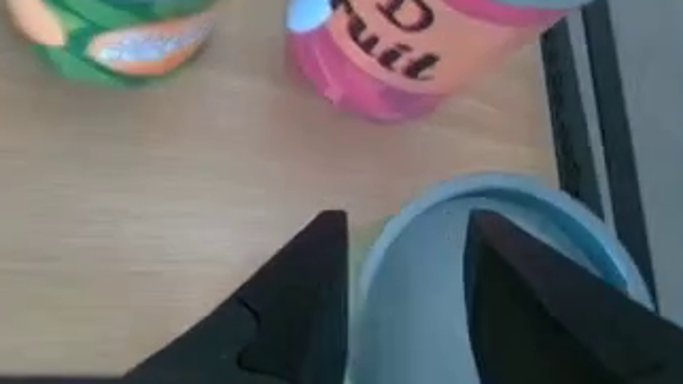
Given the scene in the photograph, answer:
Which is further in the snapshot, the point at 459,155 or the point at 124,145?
the point at 459,155

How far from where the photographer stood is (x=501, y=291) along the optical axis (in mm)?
84

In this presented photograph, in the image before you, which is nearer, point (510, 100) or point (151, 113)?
point (151, 113)

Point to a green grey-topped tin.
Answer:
[423, 323]

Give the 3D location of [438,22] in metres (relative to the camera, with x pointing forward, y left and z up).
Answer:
(0.155, -0.022, 0.039)

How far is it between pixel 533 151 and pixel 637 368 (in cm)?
18.7

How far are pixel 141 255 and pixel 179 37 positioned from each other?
0.199 feet

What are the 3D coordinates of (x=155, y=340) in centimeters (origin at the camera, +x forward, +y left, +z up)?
(18.5, 4.9, -3.9)

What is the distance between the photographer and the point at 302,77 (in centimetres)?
21.5

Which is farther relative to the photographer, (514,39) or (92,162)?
(92,162)

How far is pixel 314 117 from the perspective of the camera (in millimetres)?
214

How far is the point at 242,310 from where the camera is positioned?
71mm

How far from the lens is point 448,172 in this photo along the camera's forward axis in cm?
22.6

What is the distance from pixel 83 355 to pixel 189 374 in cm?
13.4

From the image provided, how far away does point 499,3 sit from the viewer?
0.142m

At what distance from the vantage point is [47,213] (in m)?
0.181

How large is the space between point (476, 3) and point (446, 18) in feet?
0.034

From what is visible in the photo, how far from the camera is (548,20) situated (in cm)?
15.1
